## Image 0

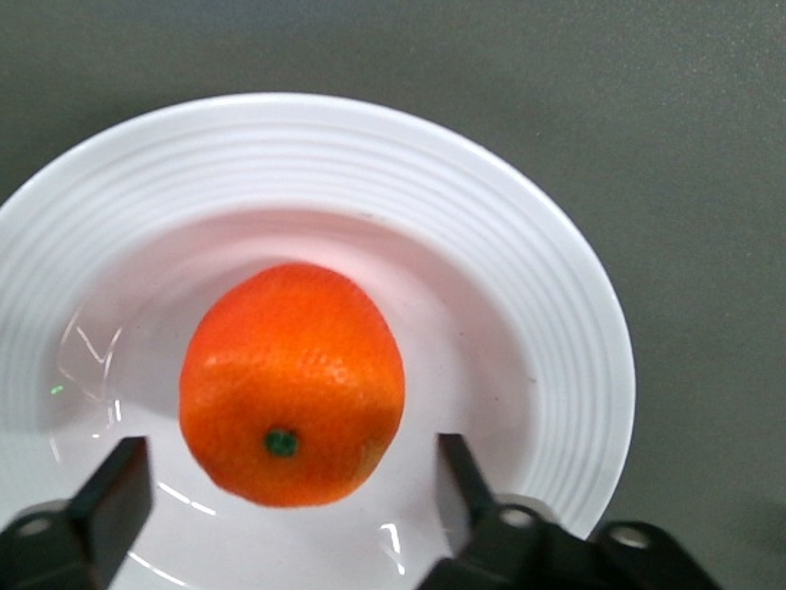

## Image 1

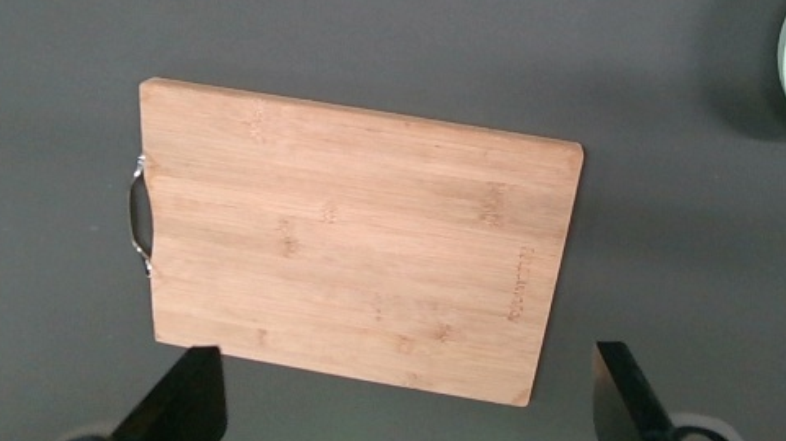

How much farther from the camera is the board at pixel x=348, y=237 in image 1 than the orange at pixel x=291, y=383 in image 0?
0.356 m
